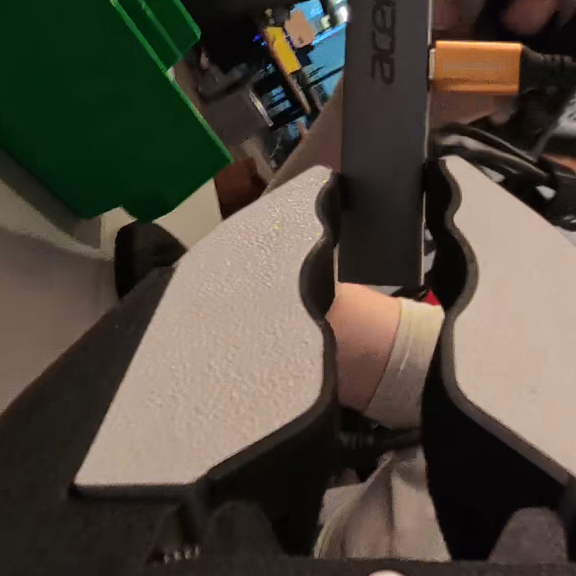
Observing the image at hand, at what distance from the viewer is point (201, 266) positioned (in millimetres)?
98

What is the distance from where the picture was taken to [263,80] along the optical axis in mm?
4888

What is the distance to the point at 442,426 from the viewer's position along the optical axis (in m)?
0.074

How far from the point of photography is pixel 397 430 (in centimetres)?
50.3

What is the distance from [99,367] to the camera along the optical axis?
84mm

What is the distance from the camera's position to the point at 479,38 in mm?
222

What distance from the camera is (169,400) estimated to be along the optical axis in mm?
79

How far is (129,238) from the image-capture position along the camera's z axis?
41.6cm

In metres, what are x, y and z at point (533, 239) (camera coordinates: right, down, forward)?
(0.044, -0.009, 0.095)

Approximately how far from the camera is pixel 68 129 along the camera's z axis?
33.9 cm
